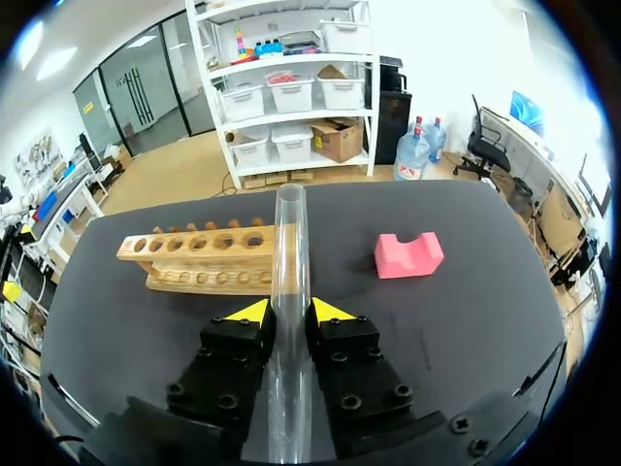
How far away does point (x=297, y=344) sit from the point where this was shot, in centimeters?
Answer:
Roughly 9.3 centimeters.
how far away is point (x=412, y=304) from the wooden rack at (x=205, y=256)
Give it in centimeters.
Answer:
23.8 centimeters or so.
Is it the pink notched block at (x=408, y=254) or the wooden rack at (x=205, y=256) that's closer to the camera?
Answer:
The wooden rack.
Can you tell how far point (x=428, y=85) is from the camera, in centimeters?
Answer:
Point (x=428, y=85) sits about 135.2 centimeters away.
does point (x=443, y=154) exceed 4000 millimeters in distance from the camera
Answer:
No
